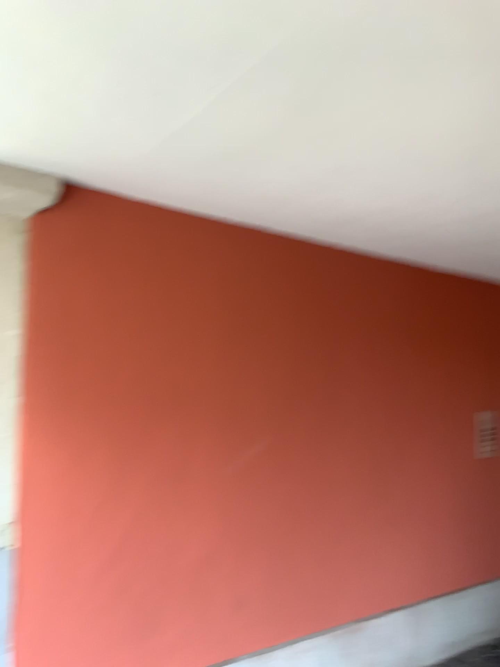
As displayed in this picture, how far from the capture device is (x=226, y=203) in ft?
7.07

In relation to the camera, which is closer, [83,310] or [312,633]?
[83,310]

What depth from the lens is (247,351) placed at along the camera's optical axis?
2.39 metres

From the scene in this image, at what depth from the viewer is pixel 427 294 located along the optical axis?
3072 mm

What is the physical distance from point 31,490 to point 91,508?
0.22 metres

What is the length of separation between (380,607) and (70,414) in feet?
5.96

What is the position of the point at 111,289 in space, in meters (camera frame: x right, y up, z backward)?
(-0.52, 0.16, -2.07)

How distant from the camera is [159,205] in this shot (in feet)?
7.16

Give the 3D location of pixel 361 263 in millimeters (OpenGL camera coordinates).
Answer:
(557, 343, -2801)

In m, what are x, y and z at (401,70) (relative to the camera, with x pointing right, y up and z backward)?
(0.34, 0.59, -1.25)

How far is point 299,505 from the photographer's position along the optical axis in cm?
250

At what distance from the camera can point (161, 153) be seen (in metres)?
1.72

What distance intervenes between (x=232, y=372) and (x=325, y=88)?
1.29 meters

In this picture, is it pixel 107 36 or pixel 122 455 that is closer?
pixel 107 36

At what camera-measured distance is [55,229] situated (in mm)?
1963

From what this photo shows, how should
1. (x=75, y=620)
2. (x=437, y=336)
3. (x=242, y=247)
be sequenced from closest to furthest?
(x=75, y=620)
(x=242, y=247)
(x=437, y=336)

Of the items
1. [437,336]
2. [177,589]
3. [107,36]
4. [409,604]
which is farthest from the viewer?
[437,336]

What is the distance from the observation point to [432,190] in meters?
1.97

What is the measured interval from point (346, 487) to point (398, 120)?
1769 millimetres

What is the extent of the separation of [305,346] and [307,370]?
0.11 m

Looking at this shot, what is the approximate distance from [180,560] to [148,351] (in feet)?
2.67

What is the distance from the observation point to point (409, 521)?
2891mm
